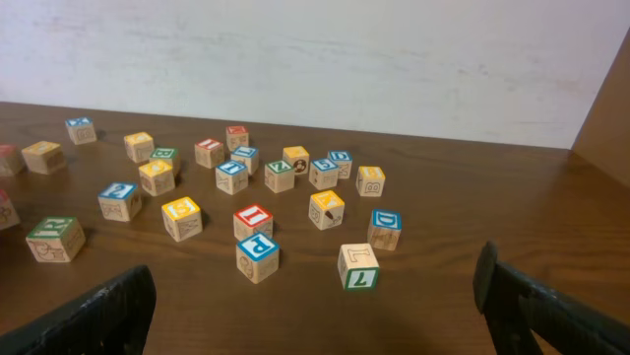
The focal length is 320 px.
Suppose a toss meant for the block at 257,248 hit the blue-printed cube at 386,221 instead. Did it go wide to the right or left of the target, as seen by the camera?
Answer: right
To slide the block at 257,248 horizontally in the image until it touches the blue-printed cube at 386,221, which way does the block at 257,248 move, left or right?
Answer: right
